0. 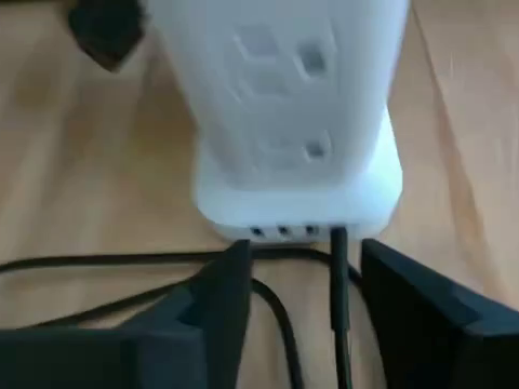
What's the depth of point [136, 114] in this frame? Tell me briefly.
Point [136, 114] has a depth from the camera of 198 mm.
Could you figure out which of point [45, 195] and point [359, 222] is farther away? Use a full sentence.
Of point [45, 195] and point [359, 222], the one sitting further away is point [45, 195].
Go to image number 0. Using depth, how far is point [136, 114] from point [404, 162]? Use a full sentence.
Point [404, 162] lies at a distance from point [136, 114] of about 144 mm.
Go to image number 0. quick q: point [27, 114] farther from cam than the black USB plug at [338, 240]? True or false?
True.
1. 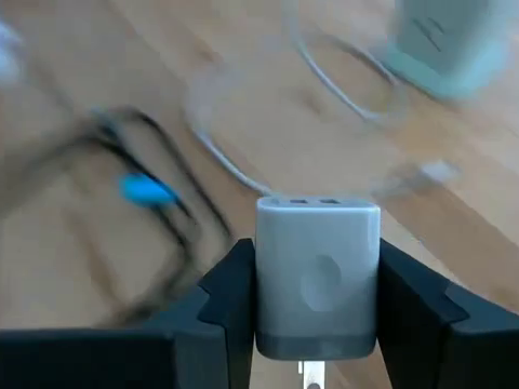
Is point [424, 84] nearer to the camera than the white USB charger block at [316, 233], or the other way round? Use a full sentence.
Of the two, the white USB charger block at [316, 233] and point [424, 84], the one nearest the camera is the white USB charger block at [316, 233].
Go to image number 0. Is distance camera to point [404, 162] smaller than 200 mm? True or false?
True.
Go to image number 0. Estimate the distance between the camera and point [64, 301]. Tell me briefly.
Point [64, 301] lies at roughly 149 mm from the camera.
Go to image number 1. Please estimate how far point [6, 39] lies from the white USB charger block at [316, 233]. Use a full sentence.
The segment joining point [6, 39] and the white USB charger block at [316, 233] has a length of 408 mm.
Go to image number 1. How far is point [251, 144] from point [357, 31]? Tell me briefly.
The distance of point [251, 144] from point [357, 31] is about 158 mm.
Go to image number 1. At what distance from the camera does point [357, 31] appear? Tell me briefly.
In camera coordinates, point [357, 31] has a depth of 320 mm.
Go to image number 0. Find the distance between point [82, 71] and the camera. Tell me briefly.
Point [82, 71] lies at roughly 225 mm from the camera.
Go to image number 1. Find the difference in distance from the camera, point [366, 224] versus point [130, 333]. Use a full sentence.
The additional distance from the camera to point [366, 224], beyond point [130, 333], is 47 mm.
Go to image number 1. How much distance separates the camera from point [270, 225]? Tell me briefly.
The camera is separated from point [270, 225] by 83 mm.
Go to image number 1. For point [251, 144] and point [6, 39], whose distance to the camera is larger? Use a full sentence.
Of point [251, 144] and point [6, 39], the camera is farther from point [6, 39].
